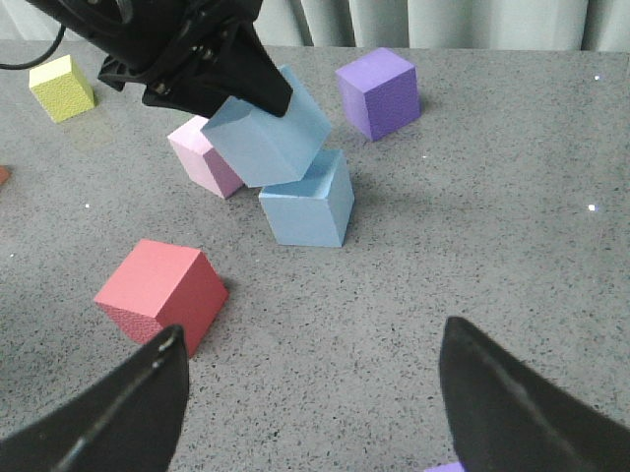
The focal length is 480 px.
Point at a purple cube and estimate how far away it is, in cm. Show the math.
Position in the image: (377, 92)
Endpoints: (344, 111), (417, 73)
Apparent span = sqrt((417 - 344)**2 + (111 - 73)**2) = 82 px
True span ~ 8.7 cm
Depth = focal length * true span / apparent span = 480 * 8.7 / 82 = 50.9 cm
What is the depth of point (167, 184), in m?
0.536
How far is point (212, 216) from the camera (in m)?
0.482
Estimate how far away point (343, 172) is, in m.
0.412
